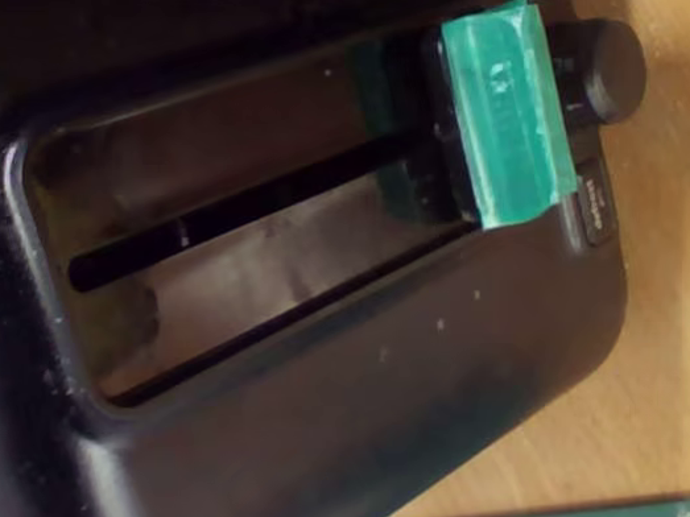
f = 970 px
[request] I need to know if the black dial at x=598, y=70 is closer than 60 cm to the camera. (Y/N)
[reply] Y
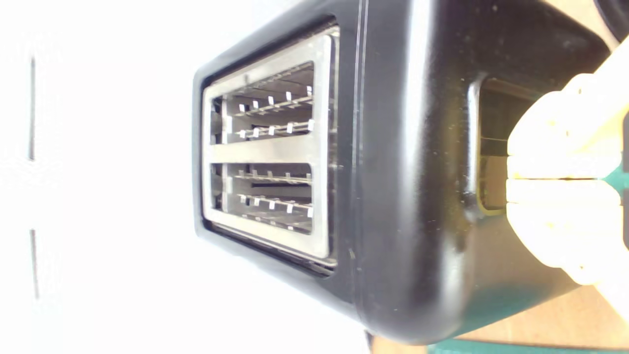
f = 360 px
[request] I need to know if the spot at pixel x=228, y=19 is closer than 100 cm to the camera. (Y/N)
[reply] Y
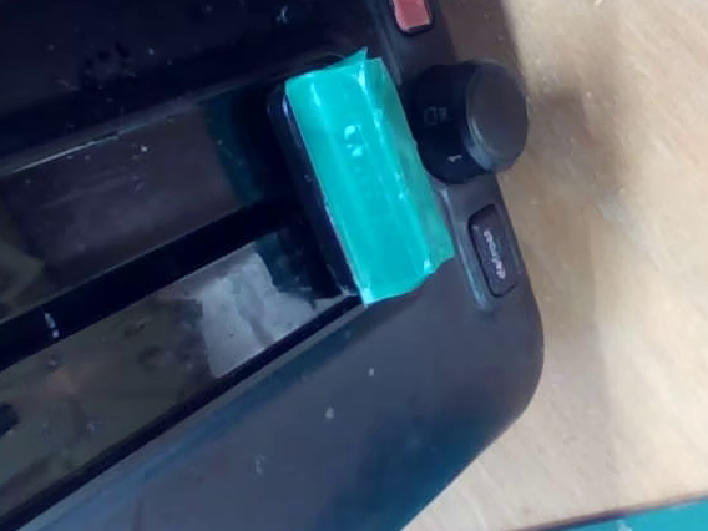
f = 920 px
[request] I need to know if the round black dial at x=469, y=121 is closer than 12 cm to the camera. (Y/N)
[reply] N
